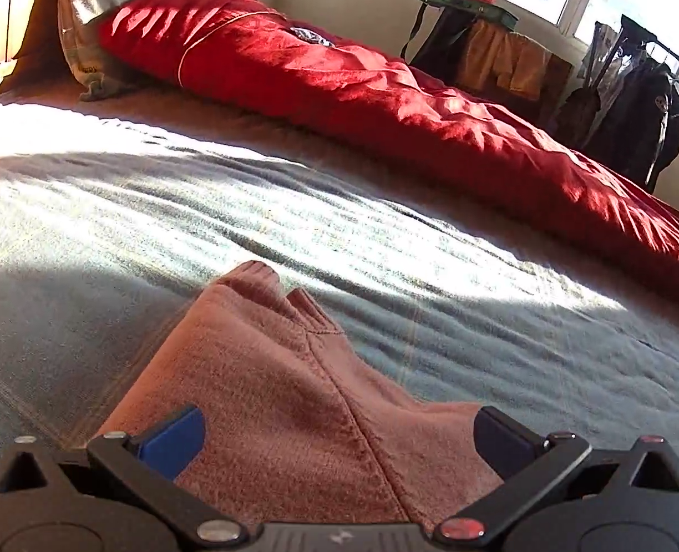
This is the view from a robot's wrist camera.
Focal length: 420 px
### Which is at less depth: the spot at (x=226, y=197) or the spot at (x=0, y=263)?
the spot at (x=0, y=263)

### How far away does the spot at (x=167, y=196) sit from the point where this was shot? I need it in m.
approx. 0.379 m

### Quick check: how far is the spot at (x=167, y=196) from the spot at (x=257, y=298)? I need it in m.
approx. 0.209 m

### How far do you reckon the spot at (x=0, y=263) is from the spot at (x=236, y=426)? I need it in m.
approx. 0.249 m

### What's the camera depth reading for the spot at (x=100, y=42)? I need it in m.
approx. 0.594 m

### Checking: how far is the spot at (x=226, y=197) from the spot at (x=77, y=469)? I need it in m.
approx. 0.359 m

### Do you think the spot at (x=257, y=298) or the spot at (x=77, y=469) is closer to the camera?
the spot at (x=77, y=469)

